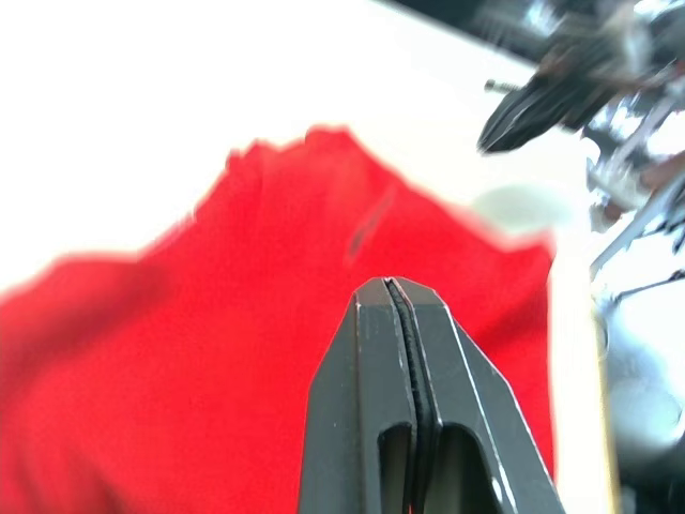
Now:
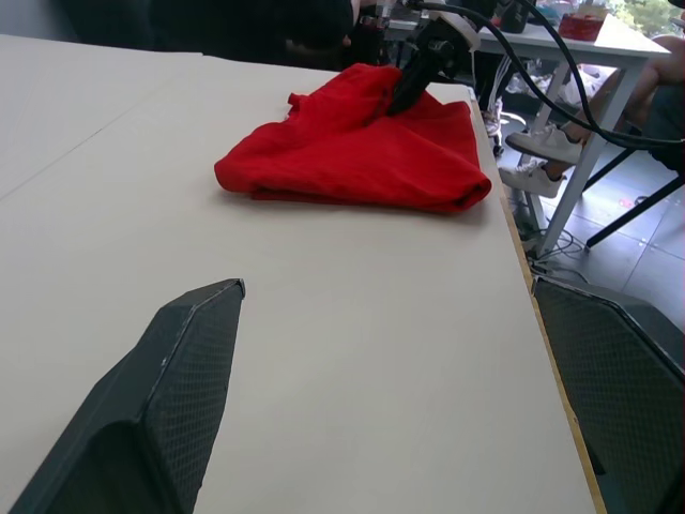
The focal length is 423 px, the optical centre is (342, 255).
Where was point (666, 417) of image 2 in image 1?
on the gripper
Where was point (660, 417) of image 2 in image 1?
on the gripper
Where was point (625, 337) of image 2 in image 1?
on the gripper
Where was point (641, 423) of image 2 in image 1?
on the gripper
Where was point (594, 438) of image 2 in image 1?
on the gripper
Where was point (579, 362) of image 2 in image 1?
on the gripper
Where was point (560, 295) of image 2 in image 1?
on the gripper
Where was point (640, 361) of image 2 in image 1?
on the gripper
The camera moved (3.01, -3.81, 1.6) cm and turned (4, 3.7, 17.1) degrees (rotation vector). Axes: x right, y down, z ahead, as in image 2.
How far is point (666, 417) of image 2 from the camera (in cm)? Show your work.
Match in image 1: it moves with the camera, so can't triangulate
Depth ≈ 6.1 cm
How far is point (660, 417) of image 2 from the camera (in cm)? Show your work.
Match in image 1: it moves with the camera, so can't triangulate
Depth ≈ 6.1 cm
